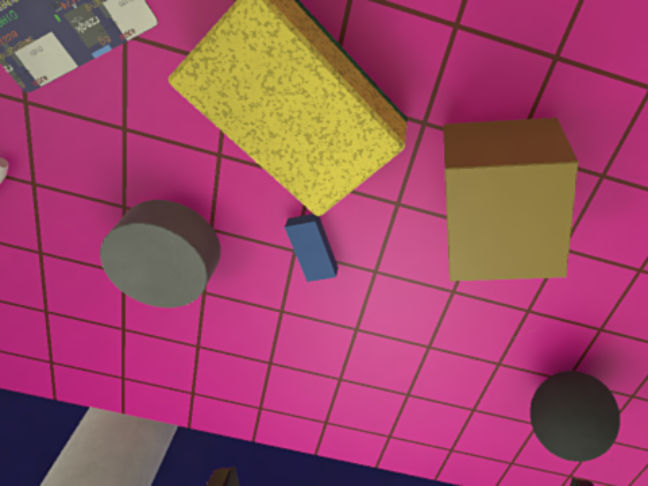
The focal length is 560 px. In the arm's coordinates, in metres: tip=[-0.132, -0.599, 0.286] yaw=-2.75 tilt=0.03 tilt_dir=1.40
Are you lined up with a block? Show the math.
Block: at (509, 199)
Spot straight below the gripper: (420, 141)
Gap right in the image: about 0.042 m
Gap up in the image: about -0.003 m
Image right, in the arm's axes = (cos(yaw), sin(yaw)) = (cos(-2.75), sin(-2.75)) = (-0.924, -0.382)
Image up, in the arm's axes = (-sin(yaw), cos(yaw)) = (0.382, -0.924)
Move = gap right * image right + gap up * image up = 0.042 * (-0.924, -0.382) + (-0.003) * (0.382, -0.924) = (-0.040, -0.013) m
Goal = tip + move = (-0.132, -0.599) + (-0.040, -0.013) = (-0.172, -0.612) m
Length of the move = sqrt((-0.040)^2 + (-0.013)^2) = 0.042 m
Lined up (within 0.02 m)? 0.042 >= 0.02, so no
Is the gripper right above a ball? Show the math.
Ball: at (575, 416)
Spot straight below the gripper: (420, 141)
Gap right in the image: about 0.100 m
Gap up in the image: about -0.155 m
Image right, in the arm's axes = (cos(yaw), sin(yaw)) = (cos(-2.75), sin(-2.75)) = (-0.924, -0.382)
Image up, in the arm's axes = (-sin(yaw), cos(yaw)) = (0.382, -0.924)
Move = gap right * image right + gap up * image up = 0.100 * (-0.924, -0.382) + (-0.155) * (0.382, -0.924) = (-0.152, 0.105) m
Goal = tip + move = (-0.132, -0.599) + (-0.152, 0.105) = (-0.284, -0.494) m
Length of the move = sqrt((-0.152)^2 + 0.105^2) = 0.185 m
Lined up (within 0.02 m)? 0.185 >= 0.02, so no
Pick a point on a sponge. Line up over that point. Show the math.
Sponge: at (292, 100)
Spot straight below the gripper: (420, 141)
Gap right in the image: about -0.057 m
Gap up in the image: about 0.032 m
Image right, in the arm's axes = (cos(yaw), sin(yaw)) = (cos(-2.75), sin(-2.75)) = (-0.924, -0.382)
Image up, in the arm's axes = (-sin(yaw), cos(yaw)) = (0.382, -0.924)
Move = gap right * image right + gap up * image up = -0.057 * (-0.924, -0.382) + 0.032 * (0.382, -0.924) = (0.065, -0.008) m
Goal = tip + move = (-0.132, -0.599) + (0.065, -0.008) = (-0.067, -0.607) m
Length of the move = sqrt(0.065^2 + (-0.008)^2) = 0.065 m
Lined up already (within 0.02 m)? 0.065 >= 0.02, so no
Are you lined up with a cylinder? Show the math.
Cylinder: at (161, 254)
Spot straight below the gripper: (420, 141)
Gap right in the image: about -0.141 m
Gap up in the image: about -0.061 m
Image right, in the arm's axes = (cos(yaw), sin(yaw)) = (cos(-2.75), sin(-2.75)) = (-0.924, -0.382)
Image up, in the arm's axes = (-sin(yaw), cos(yaw)) = (0.382, -0.924)
Move = gap right * image right + gap up * image up = -0.141 * (-0.924, -0.382) + (-0.061) * (0.382, -0.924) = (0.107, 0.110) m
Goal = tip + move = (-0.132, -0.599) + (0.107, 0.110) = (-0.025, -0.489) m
Length of the move = sqrt(0.107^2 + 0.110^2) = 0.153 m
Lined up (within 0.02 m)? 0.153 >= 0.02, so no
